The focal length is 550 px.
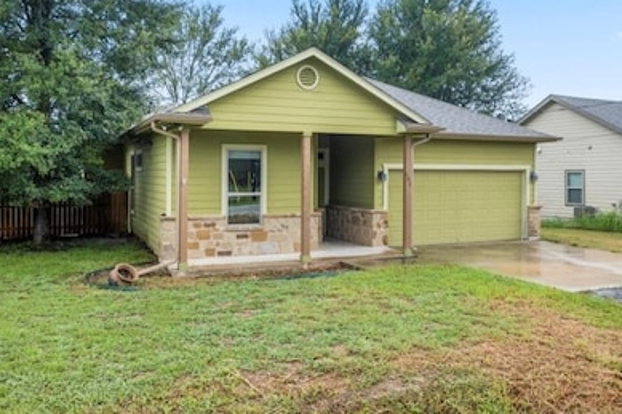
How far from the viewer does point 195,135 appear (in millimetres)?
10326

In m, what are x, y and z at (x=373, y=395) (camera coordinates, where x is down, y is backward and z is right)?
(1.39, -4.18, 0.47)

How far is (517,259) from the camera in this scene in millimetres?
10876

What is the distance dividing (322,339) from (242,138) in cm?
601

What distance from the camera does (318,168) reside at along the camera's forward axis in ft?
45.7

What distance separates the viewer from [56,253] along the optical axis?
11.7m

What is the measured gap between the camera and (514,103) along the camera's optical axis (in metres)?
32.8

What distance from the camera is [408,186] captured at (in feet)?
36.0

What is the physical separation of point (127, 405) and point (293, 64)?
7074 millimetres

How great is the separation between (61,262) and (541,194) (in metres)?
18.0

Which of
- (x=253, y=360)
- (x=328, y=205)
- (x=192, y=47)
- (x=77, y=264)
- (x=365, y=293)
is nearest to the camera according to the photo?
(x=253, y=360)

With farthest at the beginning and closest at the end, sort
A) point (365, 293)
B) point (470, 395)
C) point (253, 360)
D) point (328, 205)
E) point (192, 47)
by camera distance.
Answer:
1. point (192, 47)
2. point (328, 205)
3. point (365, 293)
4. point (253, 360)
5. point (470, 395)

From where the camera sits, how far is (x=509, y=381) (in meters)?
4.40

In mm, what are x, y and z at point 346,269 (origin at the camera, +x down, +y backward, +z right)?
(1085, -9806, 634)

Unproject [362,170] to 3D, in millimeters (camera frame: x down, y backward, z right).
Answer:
(-864, -12660, 1196)

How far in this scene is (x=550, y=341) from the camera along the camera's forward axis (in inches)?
215

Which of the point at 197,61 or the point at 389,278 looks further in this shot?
the point at 197,61

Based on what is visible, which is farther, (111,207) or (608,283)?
(111,207)

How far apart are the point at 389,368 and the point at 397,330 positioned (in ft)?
3.81

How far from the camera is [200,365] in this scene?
4813 millimetres

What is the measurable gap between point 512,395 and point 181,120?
6.60 meters

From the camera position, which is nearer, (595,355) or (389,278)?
(595,355)

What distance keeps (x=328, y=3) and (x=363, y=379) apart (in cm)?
3084
